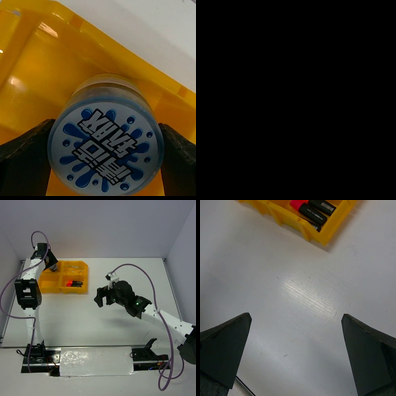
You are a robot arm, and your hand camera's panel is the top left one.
What's the distance from the claw tips to the grey-blue roll at (103, 145)? Give it in centimetres.
Answer:
It measures 3.4 centimetres.
